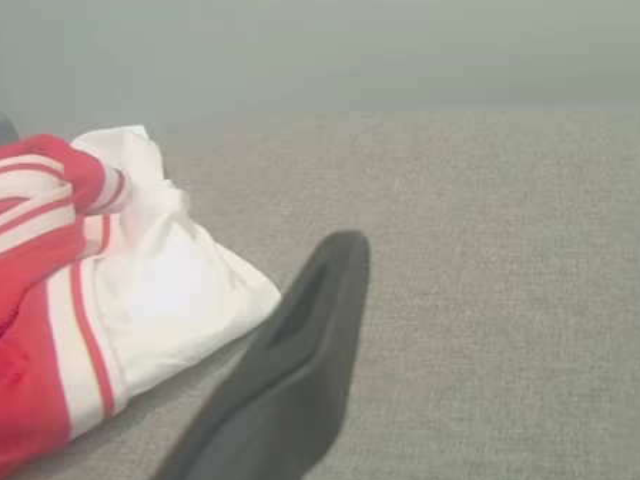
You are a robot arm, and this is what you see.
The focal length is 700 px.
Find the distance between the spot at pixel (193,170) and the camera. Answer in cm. 41.9 cm.
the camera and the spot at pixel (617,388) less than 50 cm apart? Yes.
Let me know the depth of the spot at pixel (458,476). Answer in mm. 211 mm.
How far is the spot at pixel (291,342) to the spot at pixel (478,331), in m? 0.182 m.
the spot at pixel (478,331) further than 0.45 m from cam No.
